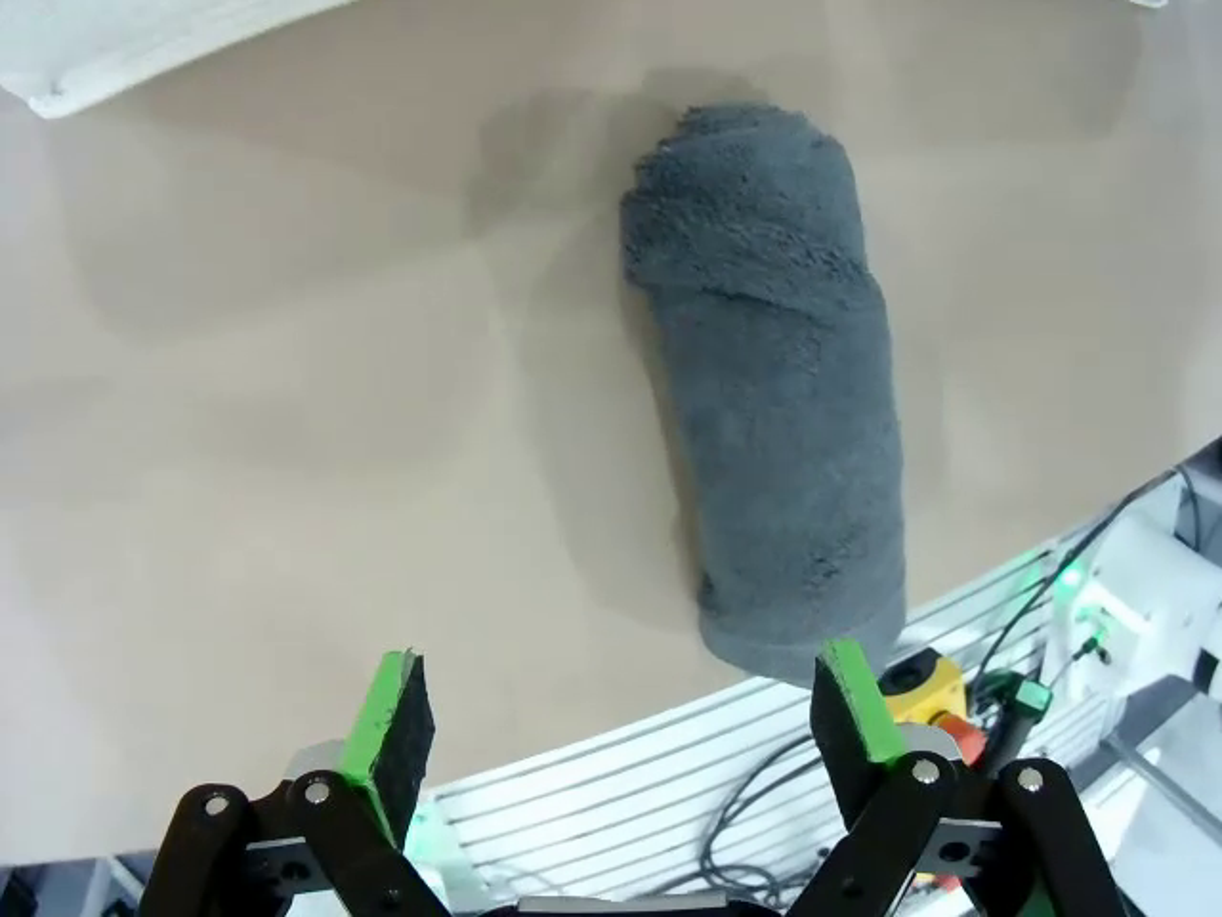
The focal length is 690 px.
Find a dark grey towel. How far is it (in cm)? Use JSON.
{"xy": [745, 243], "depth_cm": 18.0}
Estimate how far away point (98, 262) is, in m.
0.191
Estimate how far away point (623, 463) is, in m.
0.266
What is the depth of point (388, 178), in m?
0.212
